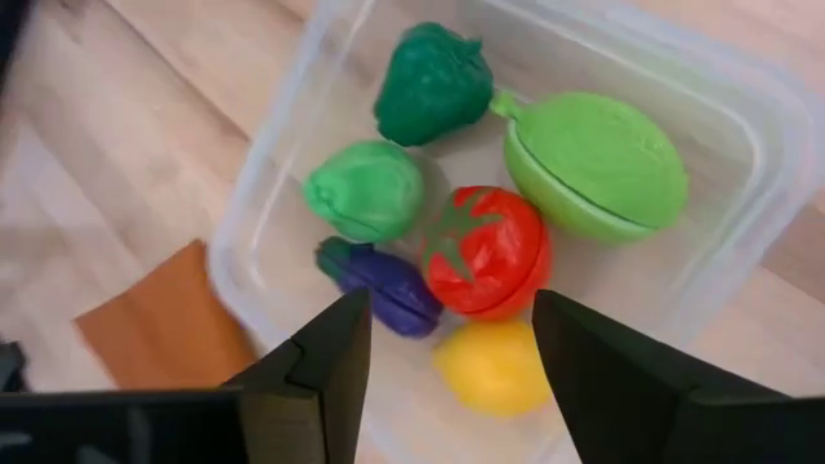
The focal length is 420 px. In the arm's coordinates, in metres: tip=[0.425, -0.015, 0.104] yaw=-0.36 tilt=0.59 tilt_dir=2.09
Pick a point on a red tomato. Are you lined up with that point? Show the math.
Red tomato: pixel (485, 259)
Going straight down, the gripper lands at: (498, 288)
Error right in the picture ≈ -0.004 m
Error up in the picture ≈ 0.010 m
Picture right, in the arm's axes = (cos(yaw), sin(yaw)) = (cos(-0.36), sin(-0.36)) = (0.936, -0.352)
Picture up, in the arm's axes = (-sin(yaw), cos(yaw)) = (0.352, 0.936)
Move = error right × picture right + error up × picture up = -0.004 × (0.936, -0.352) + 0.010 × (0.352, 0.936) = (0.000, 0.011) m
New position = tip + move = (0.425, -0.015) + (0.000, 0.011) = (0.425, -0.004) m
Length of the move = √(0.000² + 0.011²) = 0.011 m
Lined up (within 0.02 m)? 0.011 < 0.02, so yes
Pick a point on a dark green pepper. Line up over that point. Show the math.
Dark green pepper: pixel (436, 89)
Going straight down, the gripper lands at: (498, 288)
Error right in the picture ≈ -0.026 m
Error up in the picture ≈ 0.078 m
Picture right, in the arm's axes = (cos(yaw), sin(yaw)) = (cos(-0.36), sin(-0.36)) = (0.936, -0.352)
Picture up, in the arm's axes = (-sin(yaw), cos(yaw)) = (0.352, 0.936)
Move = error right × picture right + error up × picture up = -0.026 × (0.936, -0.352) + 0.078 × (0.352, 0.936) = (0.003, 0.082) m
New position = tip + move = (0.425, -0.015) + (0.003, 0.082) = (0.428, 0.067) m
Length of the move = √(0.003² + 0.082²) = 0.082 m
Lined up before the move (within 0.02 m)? 0.082 ≥ 0.02, so no
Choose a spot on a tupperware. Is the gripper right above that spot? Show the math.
Tupperware: pixel (735, 111)
Going straight down, the gripper lands at: (498, 288)
Error right in the picture ≈ 0.081 m
Error up in the picture ≈ 0.069 m
Picture right, in the arm's axes = (cos(yaw), sin(yaw)) = (cos(-0.36), sin(-0.36)) = (0.936, -0.352)
Picture up, in the arm's axes = (-sin(yaw), cos(yaw)) = (0.352, 0.936)
Move = error right × picture right + error up × picture up = 0.081 × (0.936, -0.352) + 0.069 × (0.352, 0.936) = (0.100, 0.036) m
New position = tip + move = (0.425, -0.015) + (0.100, 0.036) = (0.525, 0.021) m
Length of the move = √(0.100² + 0.036²) = 0.106 m
Lined up (within 0.02 m)? 0.106 ≥ 0.02, so no
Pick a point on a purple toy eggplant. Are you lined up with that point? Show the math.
Purple toy eggplant: pixel (359, 266)
Going straight down, the gripper lands at: (498, 288)
Error right in the picture ≈ -0.071 m
Error up in the picture ≈ 0.005 m
Picture right, in the arm's axes = (cos(yaw), sin(yaw)) = (cos(-0.36), sin(-0.36)) = (0.936, -0.352)
Picture up, in the arm's axes = (-sin(yaw), cos(yaw)) = (0.352, 0.936)
Move = error right × picture right + error up × picture up = -0.071 × (0.936, -0.352) + 0.005 × (0.352, 0.936) = (-0.065, 0.030) m
New position = tip + move = (0.425, -0.015) + (-0.065, 0.030) = (0.360, 0.015) m
Length of the move = √((-0.065)² + 0.030²) = 0.072 m
Lined up (within 0.02 m)? 0.072 ≥ 0.02, so no
